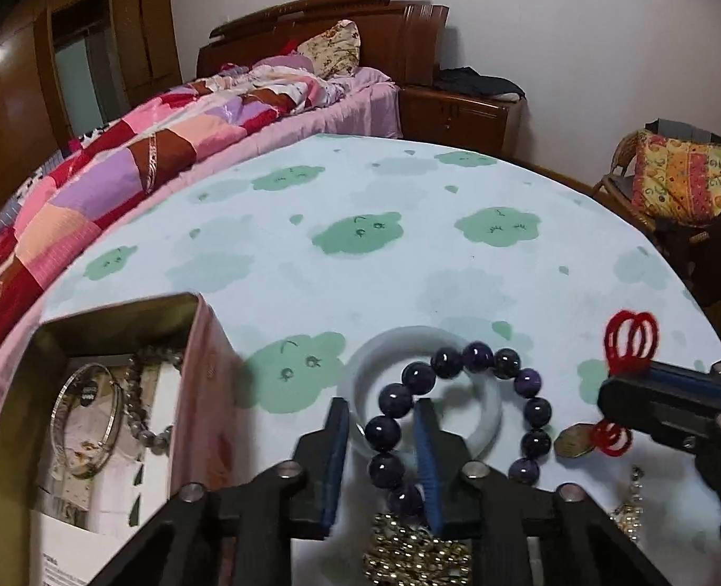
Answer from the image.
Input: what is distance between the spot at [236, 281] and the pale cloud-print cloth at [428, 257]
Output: 12.5 centimetres
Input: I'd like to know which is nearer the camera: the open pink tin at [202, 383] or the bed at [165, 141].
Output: the open pink tin
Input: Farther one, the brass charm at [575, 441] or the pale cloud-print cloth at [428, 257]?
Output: the pale cloud-print cloth
